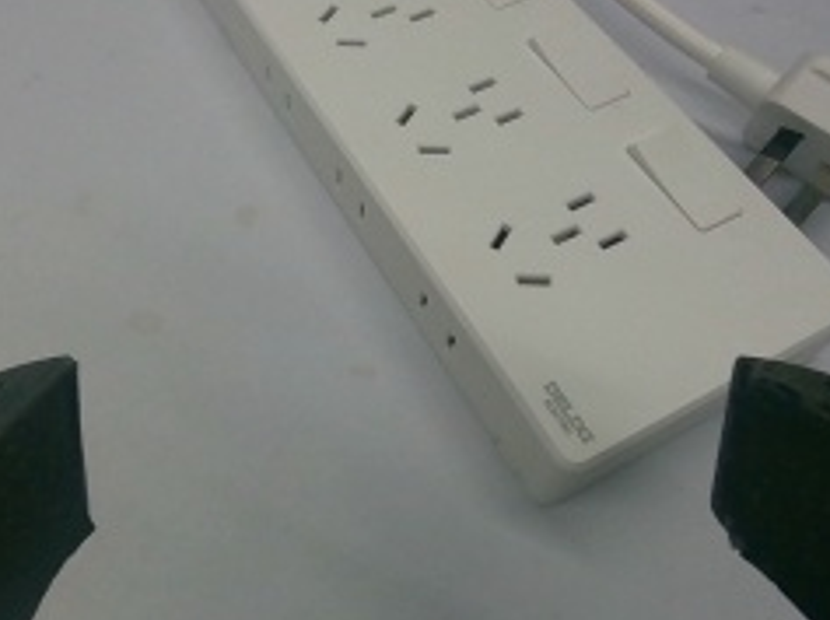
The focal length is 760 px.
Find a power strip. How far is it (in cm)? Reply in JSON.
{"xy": [590, 257], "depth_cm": 17.8}
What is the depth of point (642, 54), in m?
0.240
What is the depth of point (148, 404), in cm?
18.9
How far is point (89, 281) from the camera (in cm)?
20.5
